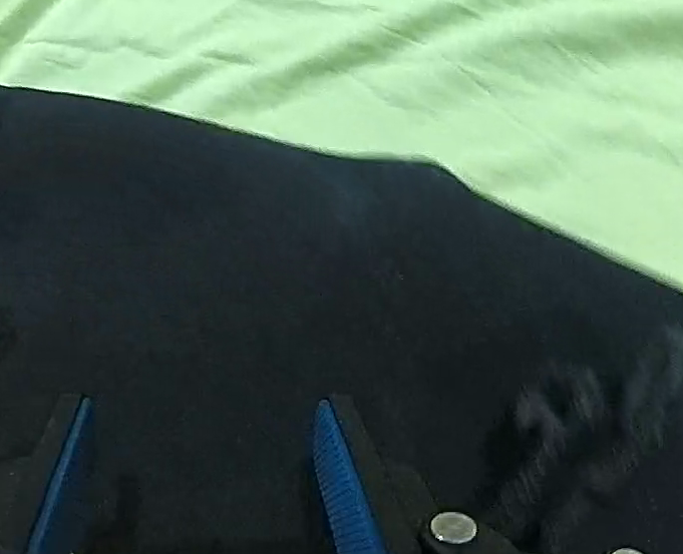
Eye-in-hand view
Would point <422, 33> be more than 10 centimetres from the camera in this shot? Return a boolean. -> True
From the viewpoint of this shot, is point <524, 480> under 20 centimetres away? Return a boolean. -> True
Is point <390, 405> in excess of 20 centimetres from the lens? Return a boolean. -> False
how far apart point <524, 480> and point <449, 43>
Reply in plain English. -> Best guess: 15.6 centimetres.
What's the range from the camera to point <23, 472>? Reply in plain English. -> It's roughly 8.3 centimetres from the lens.
